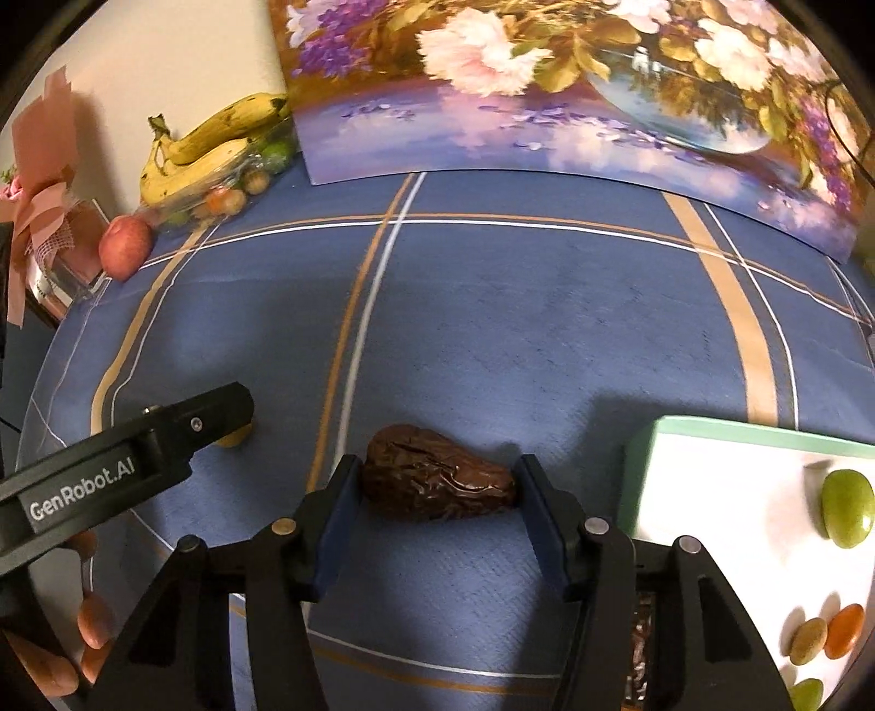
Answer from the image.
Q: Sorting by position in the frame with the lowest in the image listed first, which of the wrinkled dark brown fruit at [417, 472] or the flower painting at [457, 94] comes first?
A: The wrinkled dark brown fruit
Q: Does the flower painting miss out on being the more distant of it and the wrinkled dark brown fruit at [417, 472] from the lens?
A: No
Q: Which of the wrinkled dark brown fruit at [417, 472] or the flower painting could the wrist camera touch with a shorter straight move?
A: The wrinkled dark brown fruit
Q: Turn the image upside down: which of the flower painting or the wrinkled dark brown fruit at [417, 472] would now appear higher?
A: The wrinkled dark brown fruit
